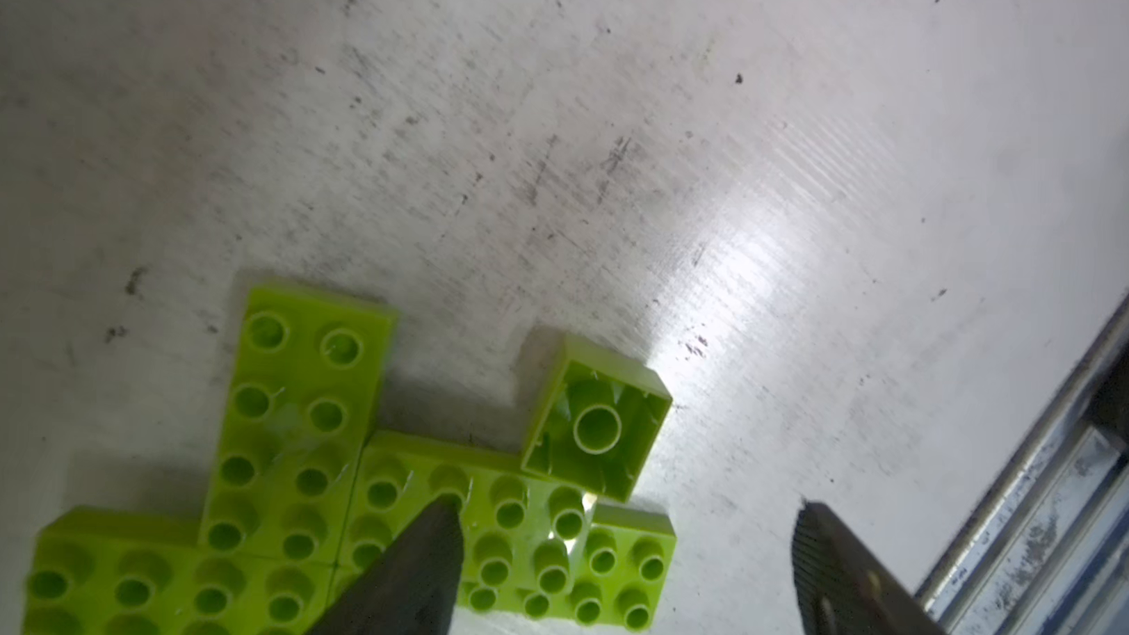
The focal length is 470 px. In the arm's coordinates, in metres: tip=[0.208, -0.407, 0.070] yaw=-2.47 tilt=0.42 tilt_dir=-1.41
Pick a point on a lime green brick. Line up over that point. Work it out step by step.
Lime green brick: pixel (313, 346)
Going straight down, the gripper lands at: (603, 452)
Offset right in the picture ≈ -0.069 m
Offset up in the picture ≈ 0.031 m
Picture right, in the arm's axes = (cos(yaw), sin(yaw)) = (cos(-2.47), sin(-2.47)) = (-0.783, -0.622)
Picture up, in the arm's axes = (-sin(yaw), cos(yaw)) = (0.622, -0.783)
Move = offset right * picture right + offset up * picture up = -0.069 * (-0.783, -0.622) + 0.031 * (0.622, -0.783) = (0.073, 0.019) m
New position = tip + move = (0.208, -0.407) + (0.073, 0.019) = (0.281, -0.388) m
Length of the move = sqrt(0.073^2 + 0.019^2) = 0.075 m
Lined up before the move (within 0.02 m)? 0.075 >= 0.02, so no
